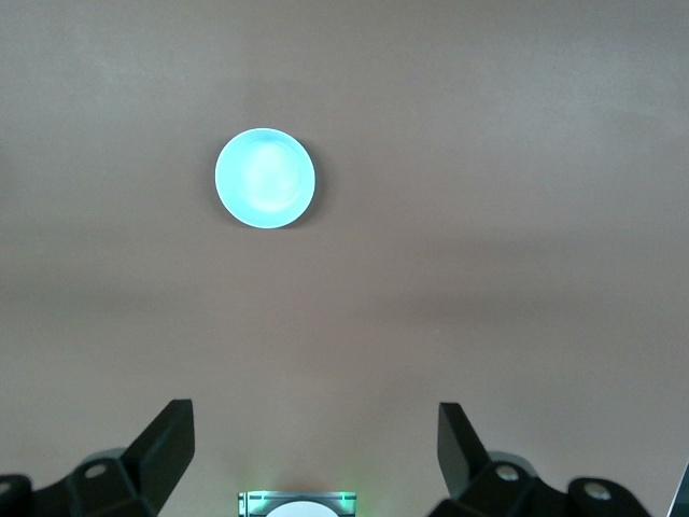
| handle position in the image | Not visible |
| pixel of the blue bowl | column 265, row 178 |
